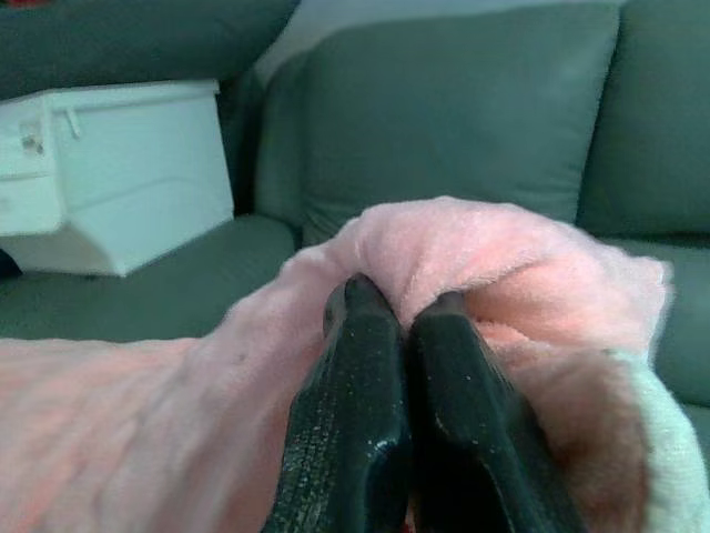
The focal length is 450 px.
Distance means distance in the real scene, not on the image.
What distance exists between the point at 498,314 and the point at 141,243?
0.862 m

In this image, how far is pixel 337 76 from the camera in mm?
861

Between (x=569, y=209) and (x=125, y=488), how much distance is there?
0.793 meters

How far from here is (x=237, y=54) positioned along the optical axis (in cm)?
89.6

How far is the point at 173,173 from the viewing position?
0.895 meters

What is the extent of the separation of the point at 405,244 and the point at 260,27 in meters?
0.917

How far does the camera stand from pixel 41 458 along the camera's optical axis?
0.504 ft

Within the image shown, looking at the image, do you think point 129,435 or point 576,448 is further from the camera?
point 129,435

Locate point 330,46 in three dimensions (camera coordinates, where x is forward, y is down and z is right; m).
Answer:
(0.894, -0.429, -0.050)

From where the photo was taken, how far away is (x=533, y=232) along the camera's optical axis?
103 mm

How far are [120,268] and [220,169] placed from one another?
319mm

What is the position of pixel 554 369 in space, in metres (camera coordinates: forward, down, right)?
(0.073, 0.017, 0.032)

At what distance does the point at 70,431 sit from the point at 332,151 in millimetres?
761

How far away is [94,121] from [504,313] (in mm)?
824

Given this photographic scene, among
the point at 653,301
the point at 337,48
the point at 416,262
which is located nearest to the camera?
the point at 416,262

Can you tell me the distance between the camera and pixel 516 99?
72.0 cm

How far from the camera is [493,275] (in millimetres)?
95

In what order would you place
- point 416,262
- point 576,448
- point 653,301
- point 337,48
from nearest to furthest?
point 576,448 < point 416,262 < point 653,301 < point 337,48

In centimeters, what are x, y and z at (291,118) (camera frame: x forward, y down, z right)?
(100.4, -32.0, -14.2)

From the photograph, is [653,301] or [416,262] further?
[653,301]

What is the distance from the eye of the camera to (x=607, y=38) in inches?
27.61

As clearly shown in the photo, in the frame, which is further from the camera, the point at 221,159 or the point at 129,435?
the point at 221,159

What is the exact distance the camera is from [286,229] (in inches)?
40.24
